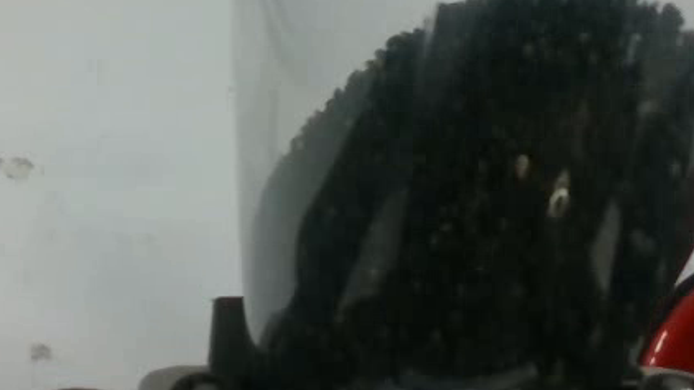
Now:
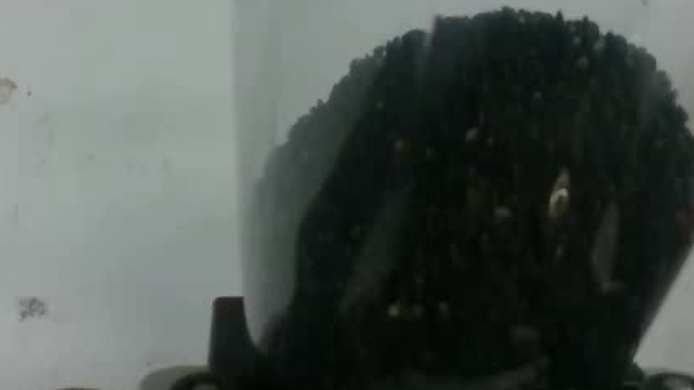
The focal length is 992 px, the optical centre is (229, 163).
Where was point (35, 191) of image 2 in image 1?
[45, 256]
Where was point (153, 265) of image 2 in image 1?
[135, 320]
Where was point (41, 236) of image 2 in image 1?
[49, 293]
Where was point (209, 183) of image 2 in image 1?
[182, 253]
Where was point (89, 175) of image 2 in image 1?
[88, 243]
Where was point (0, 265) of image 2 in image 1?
[17, 317]
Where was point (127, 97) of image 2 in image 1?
[120, 178]
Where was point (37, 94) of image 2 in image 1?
[48, 173]
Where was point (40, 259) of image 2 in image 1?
[48, 312]
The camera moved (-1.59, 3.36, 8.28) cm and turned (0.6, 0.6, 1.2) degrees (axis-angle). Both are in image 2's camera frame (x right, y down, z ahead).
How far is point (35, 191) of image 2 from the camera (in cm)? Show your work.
Same point in image 1: (45, 256)
Lens distortion: small
Corrected for the turn = (45, 256) rotated by (-0.6, -0.6, -1.2) degrees = (36, 271)
Parallax in y = 271 - 191 = 80 px
Pixels from centre = 271 - 163 = 108 px
Depth = (focal length * move down - pixels from centre * move ahead) / parallax = (992 * 3.36 - 108 * 8.28) / 80 = (3333.12 - 894.24) / 80 = 2438.88 / 80 = 30.5 cm
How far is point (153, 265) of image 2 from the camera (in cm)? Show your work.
Same point in image 1: (135, 320)
Lens distortion: small
Corrected for the turn = (135, 320) rotated by (-0.6, -0.6, -1.2) degrees = (128, 333)
Parallax in y = 333 - 265 = 68 px
Pixels from centre = 333 - 163 = 170 px
Depth = (focal length * move down - pixels from centre * move ahead) / parallax = (992 * 3.36 - 170 * 8.28) / 68 = (3333.12 - 1407.6) / 68 = 1925.52 / 68 = 28.3 cm
